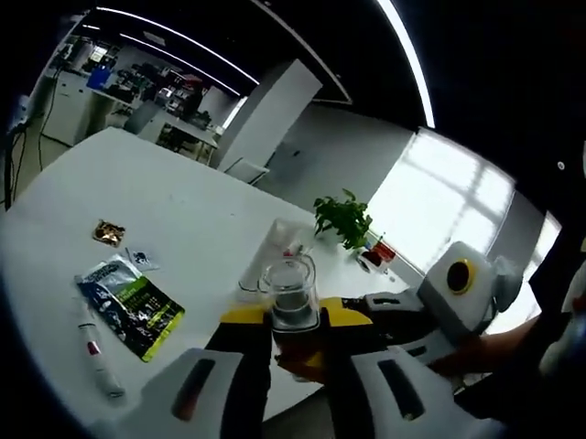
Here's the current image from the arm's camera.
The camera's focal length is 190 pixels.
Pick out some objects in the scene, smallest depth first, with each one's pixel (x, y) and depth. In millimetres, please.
1. small white packet: [144, 261], 263 mm
2. green potted plant: [348, 219], 1060 mm
3. white chair: [242, 169], 1339 mm

